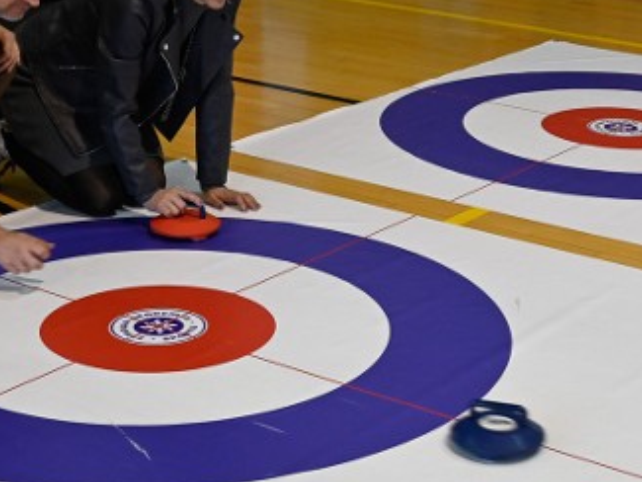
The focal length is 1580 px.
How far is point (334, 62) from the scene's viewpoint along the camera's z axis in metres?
6.63

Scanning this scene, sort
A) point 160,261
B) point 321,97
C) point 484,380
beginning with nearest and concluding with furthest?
point 484,380, point 160,261, point 321,97

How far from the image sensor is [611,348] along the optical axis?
3844mm

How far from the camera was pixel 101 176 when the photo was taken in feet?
15.4

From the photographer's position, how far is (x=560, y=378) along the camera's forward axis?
3.68m

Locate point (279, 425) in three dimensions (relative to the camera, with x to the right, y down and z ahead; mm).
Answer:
(-89, 400, 3440)

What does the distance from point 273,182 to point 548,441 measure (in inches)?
75.3

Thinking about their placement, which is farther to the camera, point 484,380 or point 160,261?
point 160,261

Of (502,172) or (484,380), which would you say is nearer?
(484,380)

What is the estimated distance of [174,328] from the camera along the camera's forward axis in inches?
155

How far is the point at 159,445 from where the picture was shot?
336 centimetres

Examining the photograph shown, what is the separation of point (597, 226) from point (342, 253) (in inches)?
33.0

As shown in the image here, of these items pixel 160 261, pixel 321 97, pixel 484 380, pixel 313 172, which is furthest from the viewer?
pixel 321 97

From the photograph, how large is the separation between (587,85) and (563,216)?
1.62 metres

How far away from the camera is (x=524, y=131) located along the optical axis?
18.7 feet

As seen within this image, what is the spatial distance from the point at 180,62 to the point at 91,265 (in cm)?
63

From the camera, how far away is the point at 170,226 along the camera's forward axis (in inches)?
177

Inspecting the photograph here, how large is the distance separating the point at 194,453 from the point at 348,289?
3.18 ft

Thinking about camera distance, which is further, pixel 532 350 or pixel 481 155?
pixel 481 155

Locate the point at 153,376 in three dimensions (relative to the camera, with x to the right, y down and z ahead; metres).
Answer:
(-0.38, 0.31, 3.70)

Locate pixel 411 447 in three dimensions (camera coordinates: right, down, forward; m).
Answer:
(0.19, 0.44, 3.34)

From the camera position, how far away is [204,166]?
15.6 feet

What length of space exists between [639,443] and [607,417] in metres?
0.13
